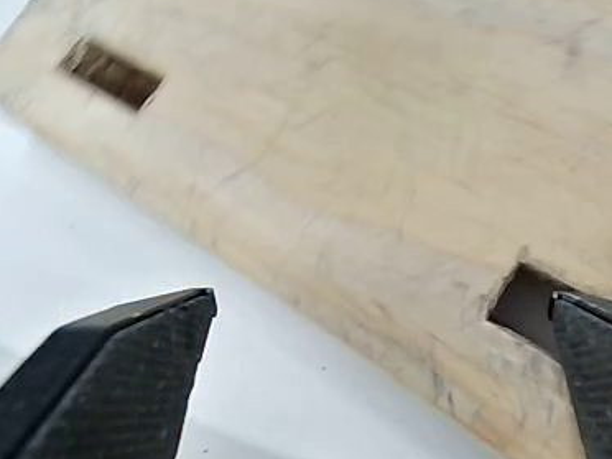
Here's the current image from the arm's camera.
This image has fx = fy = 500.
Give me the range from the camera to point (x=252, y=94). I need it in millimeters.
Around 133 mm.
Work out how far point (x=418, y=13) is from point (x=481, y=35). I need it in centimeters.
Around 1.7 cm.
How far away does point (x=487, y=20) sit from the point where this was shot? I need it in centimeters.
Around 11.7 cm.
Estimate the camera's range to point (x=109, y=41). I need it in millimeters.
Around 156 mm.
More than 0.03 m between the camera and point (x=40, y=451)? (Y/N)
Y.
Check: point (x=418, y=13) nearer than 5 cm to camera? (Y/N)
N.
